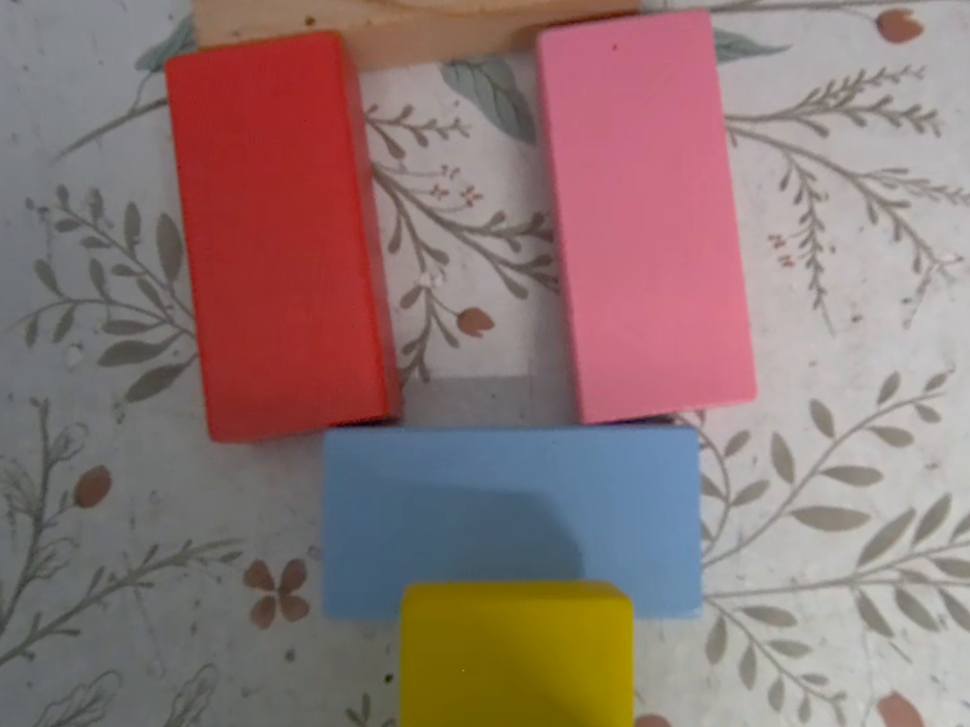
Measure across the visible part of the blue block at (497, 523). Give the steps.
Actual size ≈ 5.9 cm
Edges: (321, 525), (700, 521)
Size in pixels = √((700 − 321)² + (525 − 521)²) = 379 px
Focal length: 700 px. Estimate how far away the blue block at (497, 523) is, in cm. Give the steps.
Depth = focal length × actual size ÷ size in pixels = 700 × 5.9 ÷ 379 = 10.9 cm
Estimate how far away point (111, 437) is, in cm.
12.7
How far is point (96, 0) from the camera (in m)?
0.13
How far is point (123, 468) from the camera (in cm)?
12.7
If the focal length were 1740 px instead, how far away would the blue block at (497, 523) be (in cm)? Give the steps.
Depth = focal length × actual size ÷ size in pixels = 1740 × 5.9 ÷ 379 = 27.1 cm
